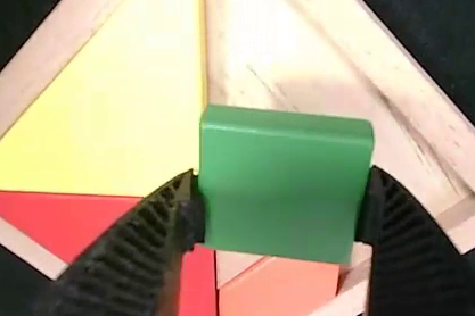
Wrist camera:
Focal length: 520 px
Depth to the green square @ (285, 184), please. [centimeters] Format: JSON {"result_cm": 11.4}
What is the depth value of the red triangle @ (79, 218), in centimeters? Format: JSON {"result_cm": 15.3}
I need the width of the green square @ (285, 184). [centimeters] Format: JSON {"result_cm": 3.7}
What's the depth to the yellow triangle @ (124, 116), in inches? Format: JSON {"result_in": 5.4}
